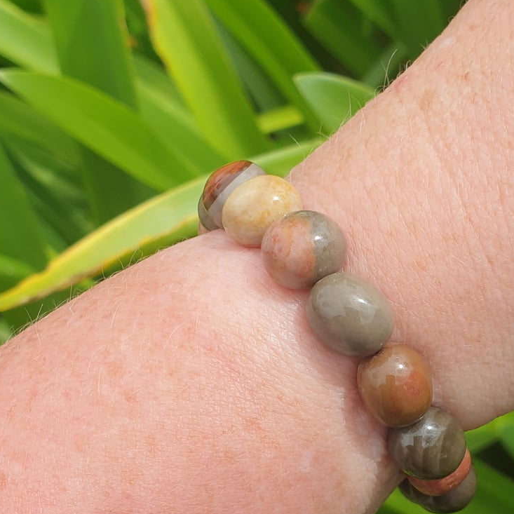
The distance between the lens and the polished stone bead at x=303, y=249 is 0.15 meters.
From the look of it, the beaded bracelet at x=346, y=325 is 0.15 meters from the camera.
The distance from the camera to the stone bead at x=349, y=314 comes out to 0.15 meters.
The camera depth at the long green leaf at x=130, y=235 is 0.21 meters.
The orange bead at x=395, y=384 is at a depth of 0.15 meters.
